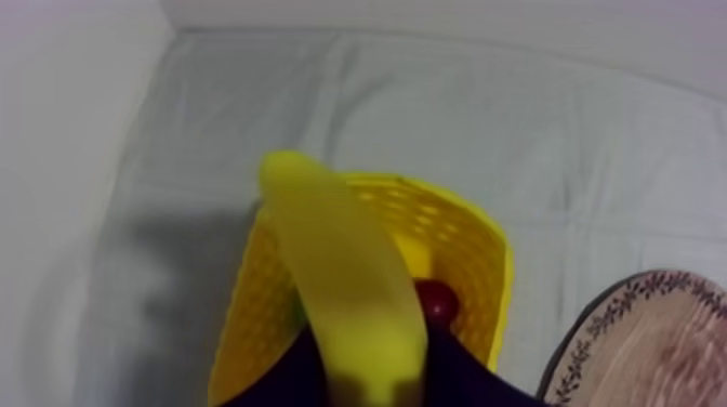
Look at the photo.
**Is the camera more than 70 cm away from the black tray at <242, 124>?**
not in view

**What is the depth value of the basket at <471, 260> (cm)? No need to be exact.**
about 34 cm

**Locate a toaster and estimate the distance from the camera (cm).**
toaster not found

